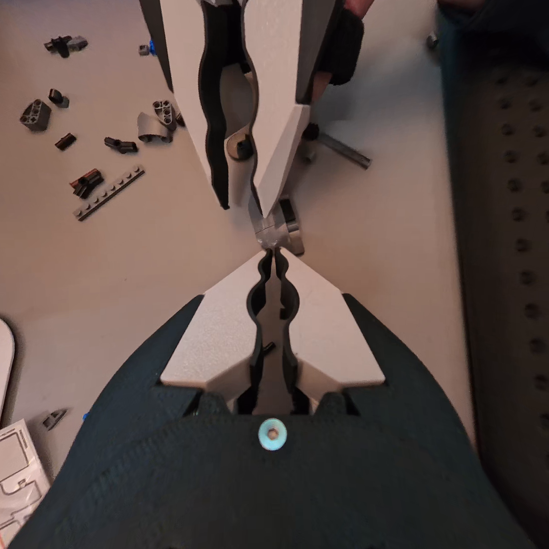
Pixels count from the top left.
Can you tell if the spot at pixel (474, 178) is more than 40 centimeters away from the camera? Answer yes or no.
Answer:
No.
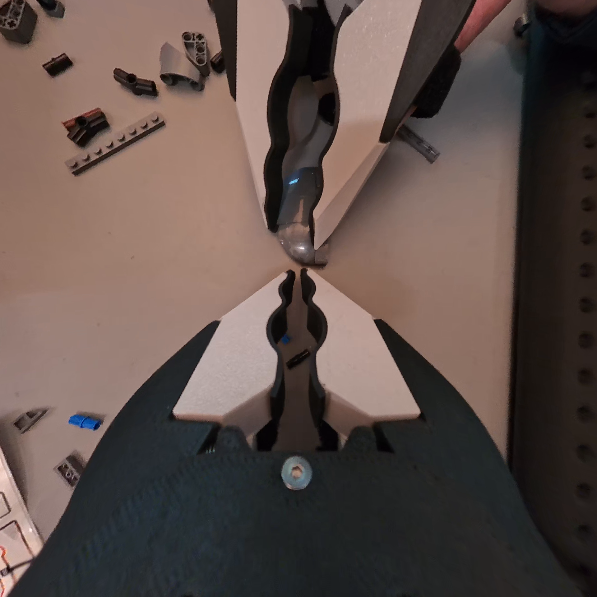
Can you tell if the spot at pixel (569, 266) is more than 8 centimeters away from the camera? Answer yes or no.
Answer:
Yes.
